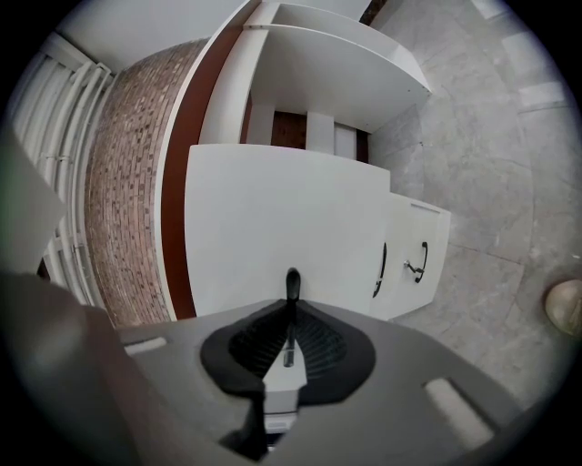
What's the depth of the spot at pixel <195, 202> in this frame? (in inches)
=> 3.6 inches
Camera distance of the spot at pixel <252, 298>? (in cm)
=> 11.0 centimetres
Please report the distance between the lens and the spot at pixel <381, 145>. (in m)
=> 0.646 metres
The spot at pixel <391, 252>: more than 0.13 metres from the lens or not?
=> Yep
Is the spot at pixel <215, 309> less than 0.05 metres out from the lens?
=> Nope
